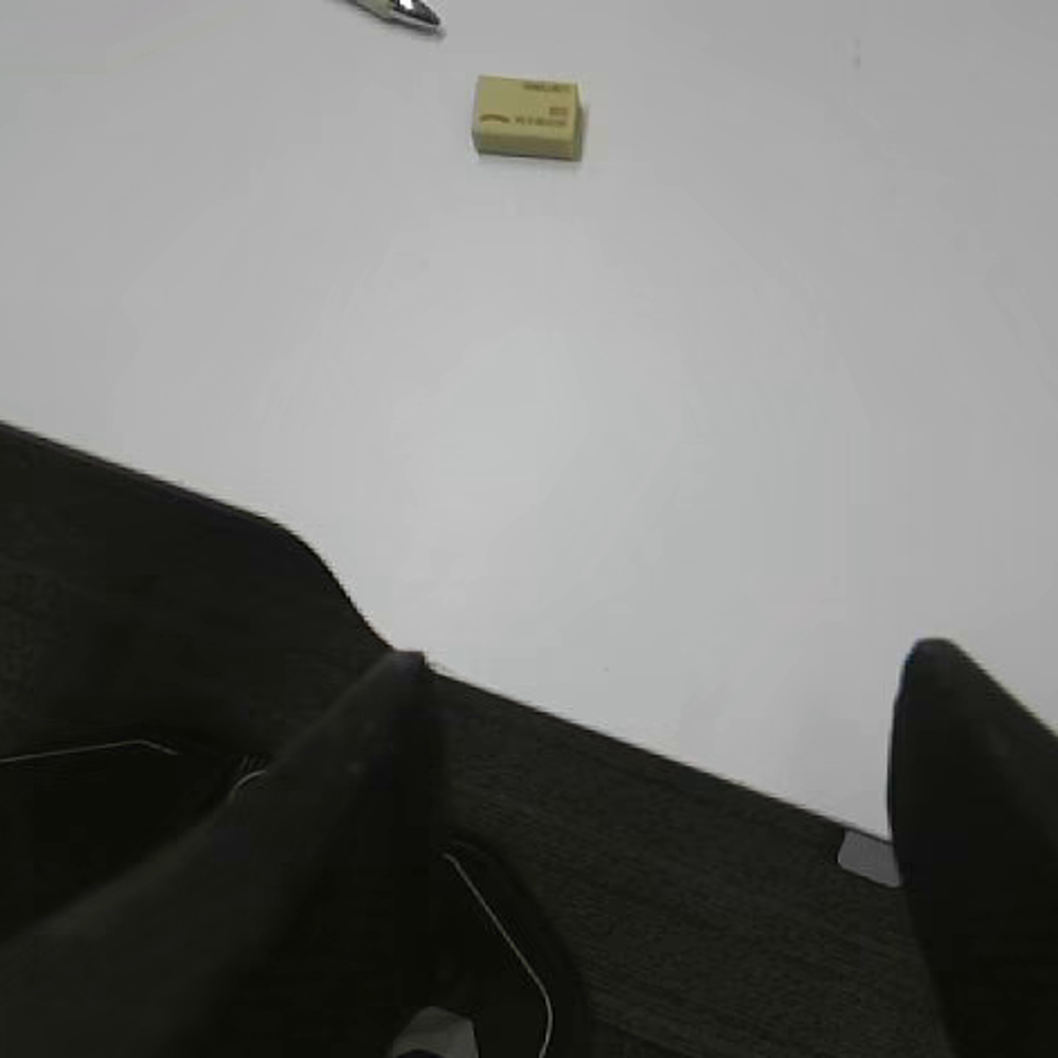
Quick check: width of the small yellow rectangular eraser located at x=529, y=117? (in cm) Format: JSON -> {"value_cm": 2.2}
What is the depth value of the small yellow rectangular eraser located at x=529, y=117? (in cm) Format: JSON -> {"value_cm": 34.1}
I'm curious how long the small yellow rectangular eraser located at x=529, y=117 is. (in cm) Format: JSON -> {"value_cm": 3.2}
